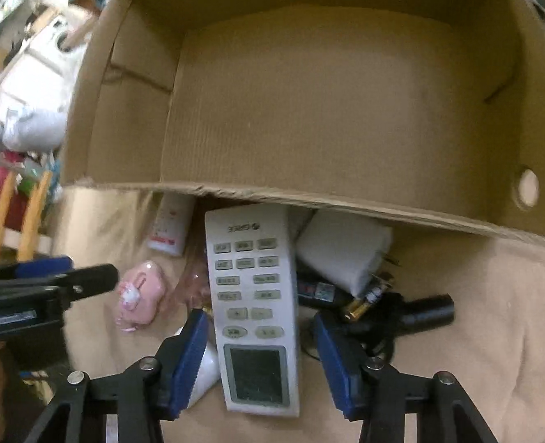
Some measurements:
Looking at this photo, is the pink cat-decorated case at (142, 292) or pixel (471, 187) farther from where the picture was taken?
The pink cat-decorated case at (142, 292).
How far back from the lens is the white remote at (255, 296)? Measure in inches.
About 4.9 inches.
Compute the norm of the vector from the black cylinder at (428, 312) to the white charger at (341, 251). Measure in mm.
About 63 millimetres.
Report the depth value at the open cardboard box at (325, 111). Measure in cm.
About 16.7 centimetres.
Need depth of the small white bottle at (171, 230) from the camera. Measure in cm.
About 17.4 centimetres.
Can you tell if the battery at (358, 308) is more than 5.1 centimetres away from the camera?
Yes.
